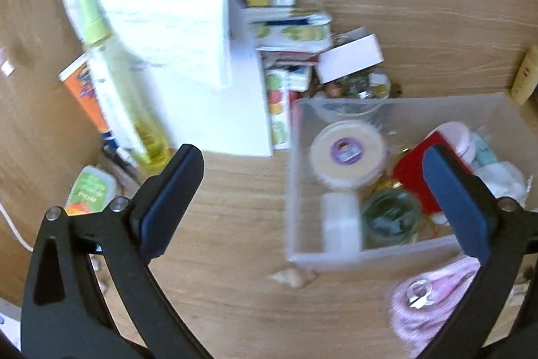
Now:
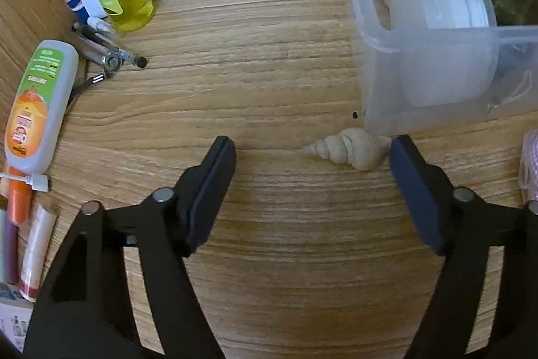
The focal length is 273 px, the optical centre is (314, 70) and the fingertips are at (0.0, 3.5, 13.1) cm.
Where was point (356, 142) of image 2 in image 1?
[292, 275]
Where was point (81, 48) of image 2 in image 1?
[118, 178]
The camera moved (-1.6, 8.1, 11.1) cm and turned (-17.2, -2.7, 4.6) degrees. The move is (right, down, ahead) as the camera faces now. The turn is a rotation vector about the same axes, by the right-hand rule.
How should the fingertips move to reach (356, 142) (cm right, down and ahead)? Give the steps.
Same point in image 1: (292, 275)
Lens distortion: large, but it has little effect on this depth
Without the rotation = (292, 275) rotated by (17.2, 2.7, -4.6) degrees = (318, 168)
Shift in x = 318 - 356 = -38 px
Pixels from centre = 318 - 314 = 4 px
Depth = (focal length * move right - pixels from centre * move ahead) / shift = (273 * (-1.6) - 4 * 11.1) / (-38) = (-436.8 - 44.4) / (-38) = -481.2 / (-38) = 12.7 cm
Right of the camera = (x - centre x) * depth / focal length = (356 - 314) * 12.7 / 273 = 2.0 cm
Down from the camera = (y - centre y) * depth / focal length = (142 - 70) * 12.7 / 273 = 3.3 cm
From the fingertips = (right, down, depth) - fingertips = (2.0, 3.3, 12.7) - (0.0, 3.5, 13.1) = (2.0, -0.2, -0.4) cm
If I closed now, would that point be between the fingertips? maybe
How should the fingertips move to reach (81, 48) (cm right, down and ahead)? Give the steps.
Same point in image 1: (118, 178)
Lens distortion: too large to triangulate
Depth: about 16.7 cm
Right of the camera: about -19.6 cm
Down from the camera: about -1.9 cm
From the fingertips = (right, down, depth) - fingertips = (-19.6, -1.9, 16.7) - (0.0, 3.5, 13.1) = (-19.6, -5.4, 3.6) cm
If I closed now, would that point be between the fingertips? no
